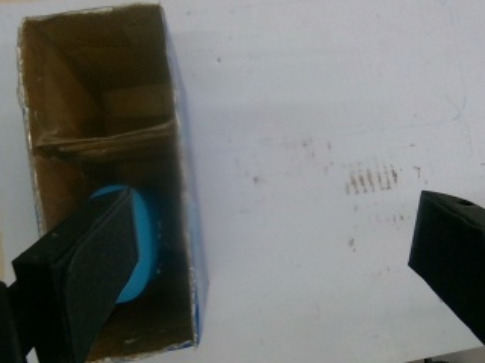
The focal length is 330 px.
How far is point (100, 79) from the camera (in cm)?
35.3
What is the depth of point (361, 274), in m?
0.414
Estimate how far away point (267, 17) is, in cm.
41.6
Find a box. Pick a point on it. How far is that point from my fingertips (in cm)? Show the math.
Where the fingertips would meet: pixel (269, 203), depth ≈ 11.4 cm
Box: pixel (100, 94), depth ≈ 37.9 cm
Ahead = object depth - fingertip depth = 37.9 - 11.4 = 26.5 cm
Right of the fingertips ≈ -17.2 cm
Down from the fingertips ≈ -10.9 cm
Distance = √(ahead² + right² + down²) = √(26.5² + (-17.2)² + (-10.9)²) = 33.4 cm
